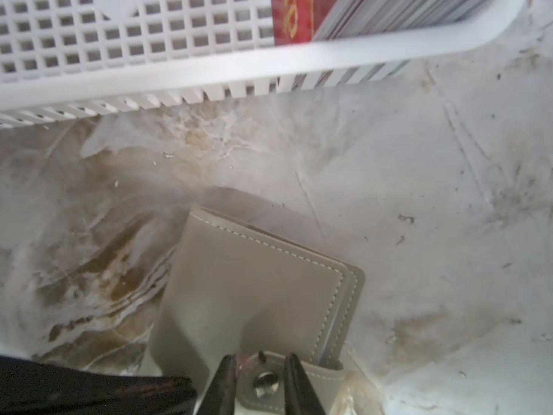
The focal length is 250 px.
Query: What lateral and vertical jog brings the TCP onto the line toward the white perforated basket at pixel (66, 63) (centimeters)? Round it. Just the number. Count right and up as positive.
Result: [-9, 10]
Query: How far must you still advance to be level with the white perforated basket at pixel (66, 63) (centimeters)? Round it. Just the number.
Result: 7
